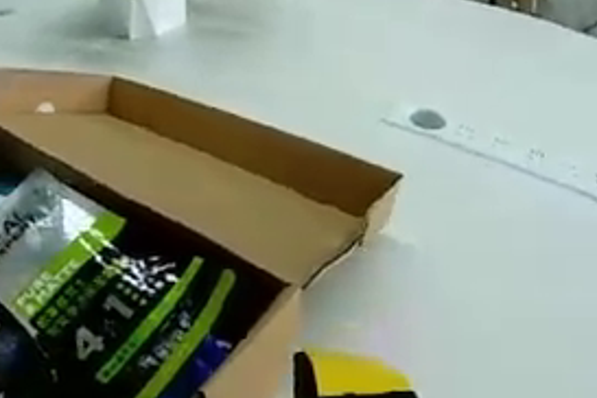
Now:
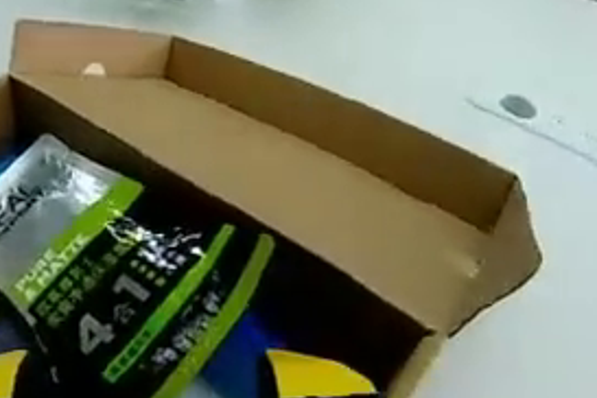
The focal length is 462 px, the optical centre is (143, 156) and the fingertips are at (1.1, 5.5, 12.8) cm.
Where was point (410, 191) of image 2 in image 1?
[309, 195]
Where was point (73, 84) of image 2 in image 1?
[29, 121]
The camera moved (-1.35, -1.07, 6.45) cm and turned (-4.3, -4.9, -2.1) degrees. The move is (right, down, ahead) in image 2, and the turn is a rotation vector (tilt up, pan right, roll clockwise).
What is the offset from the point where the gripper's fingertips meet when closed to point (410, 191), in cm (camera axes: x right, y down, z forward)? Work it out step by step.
Match in image 1: (309, 195)
Lens distortion: too large to triangulate
Depth ≈ 25.3 cm
Right of the camera ≈ 16.6 cm
Down from the camera ≈ 2.2 cm
From the fingertips = (right, down, depth) - fingertips = (16.6, 2.2, 25.3) - (1.1, 5.5, 12.8) = (15.5, -3.3, 12.5) cm
Between the fingers? no
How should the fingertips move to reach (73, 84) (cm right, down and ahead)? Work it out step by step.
Match in image 1: (29, 121)
Lens distortion: small
With the camera's turn undone = (29, 121) rotated by (4.3, 4.9, 2.1) degrees = (71, 83)
Shift in x = 71 - 73 = -2 px, too small to triangulate
Depth ≈ 31.3 cm
Right of the camera = (x - centre x) · depth / focal length = (73 - 143) · 31.3 / 462 = -4.7 cm
Down from the camera = (y - centre y) · depth / focal length = (84 - 156) · 31.3 / 462 = -4.9 cm
From the fingertips = (right, down, depth) - fingertips = (-4.7, -4.9, 31.3) - (1.1, 5.5, 12.8) = (-5.8, -10.4, 18.5) cm
Between the fingers? no
